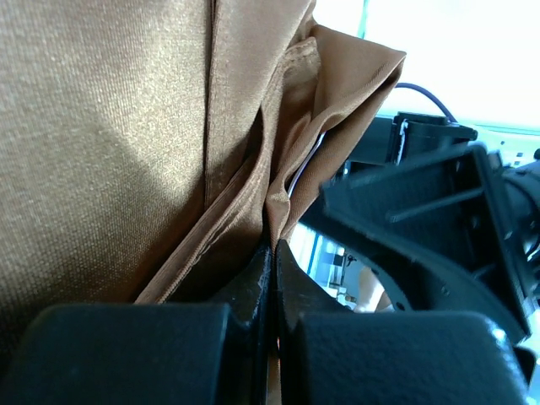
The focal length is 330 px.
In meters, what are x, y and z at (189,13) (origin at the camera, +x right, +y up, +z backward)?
(-0.025, 0.056, -0.097)

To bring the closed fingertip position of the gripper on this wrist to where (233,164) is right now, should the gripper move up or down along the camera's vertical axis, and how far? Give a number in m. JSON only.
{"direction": "up", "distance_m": 0.035}

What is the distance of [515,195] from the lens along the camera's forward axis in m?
0.191

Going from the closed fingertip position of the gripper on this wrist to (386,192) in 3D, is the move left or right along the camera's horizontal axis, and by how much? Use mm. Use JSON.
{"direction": "right", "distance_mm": 56}

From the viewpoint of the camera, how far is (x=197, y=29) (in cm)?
10.2

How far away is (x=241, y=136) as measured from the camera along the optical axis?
0.436 ft

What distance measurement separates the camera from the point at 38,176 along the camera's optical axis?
66 mm

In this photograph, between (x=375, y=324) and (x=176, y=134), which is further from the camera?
(x=176, y=134)

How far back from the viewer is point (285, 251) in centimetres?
12.5

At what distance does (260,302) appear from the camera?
0.082 m

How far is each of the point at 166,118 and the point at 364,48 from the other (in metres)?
0.107

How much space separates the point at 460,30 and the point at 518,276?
583 mm

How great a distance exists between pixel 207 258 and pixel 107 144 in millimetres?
53

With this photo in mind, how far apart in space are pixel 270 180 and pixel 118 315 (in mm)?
123

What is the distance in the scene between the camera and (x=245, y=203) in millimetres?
128

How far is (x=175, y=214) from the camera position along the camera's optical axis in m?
0.111

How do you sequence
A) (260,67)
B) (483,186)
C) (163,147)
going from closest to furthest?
(163,147) < (260,67) < (483,186)

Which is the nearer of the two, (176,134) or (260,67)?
(176,134)

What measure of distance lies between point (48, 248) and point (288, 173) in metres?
0.102

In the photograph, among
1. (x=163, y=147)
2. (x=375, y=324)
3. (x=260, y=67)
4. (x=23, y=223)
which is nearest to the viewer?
(x=375, y=324)

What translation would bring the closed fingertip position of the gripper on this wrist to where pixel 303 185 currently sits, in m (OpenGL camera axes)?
(0.015, 0.028, -0.010)

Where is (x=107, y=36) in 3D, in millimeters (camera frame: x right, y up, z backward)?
(-38, 38, -74)

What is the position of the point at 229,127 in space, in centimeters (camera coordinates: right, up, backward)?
(-1.7, 2.9, -12.6)

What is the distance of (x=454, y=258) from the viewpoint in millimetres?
167

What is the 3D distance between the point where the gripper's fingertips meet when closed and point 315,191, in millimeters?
34
